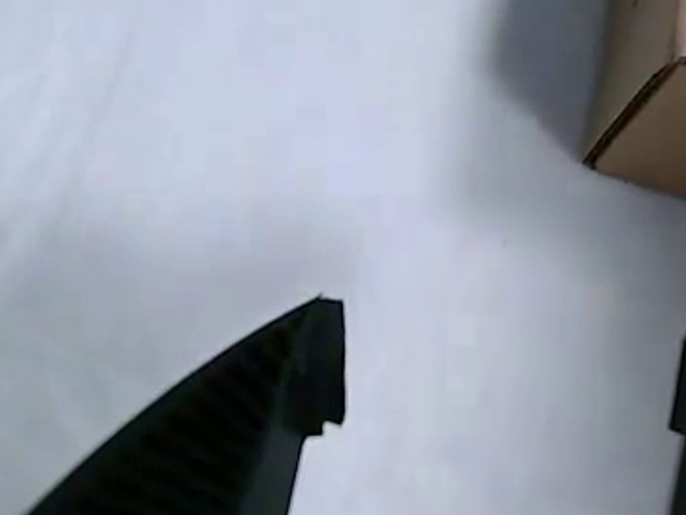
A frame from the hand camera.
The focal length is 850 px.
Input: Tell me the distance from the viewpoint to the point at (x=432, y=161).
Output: 22.0 cm
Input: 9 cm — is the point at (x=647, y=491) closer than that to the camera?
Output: nope
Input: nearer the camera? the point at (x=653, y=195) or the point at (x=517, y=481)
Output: the point at (x=517, y=481)
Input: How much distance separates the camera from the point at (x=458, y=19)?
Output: 24.0 cm
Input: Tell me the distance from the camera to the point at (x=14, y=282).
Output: 19.5 cm
